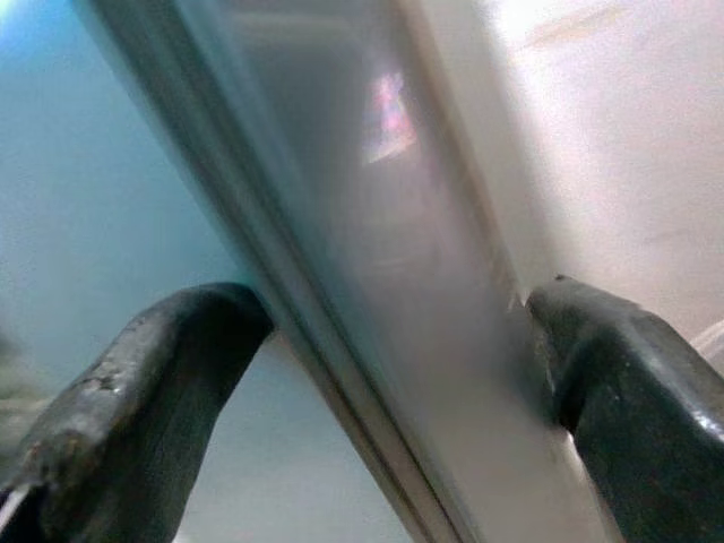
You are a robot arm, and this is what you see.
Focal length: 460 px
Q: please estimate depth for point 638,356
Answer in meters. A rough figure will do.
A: 0.07
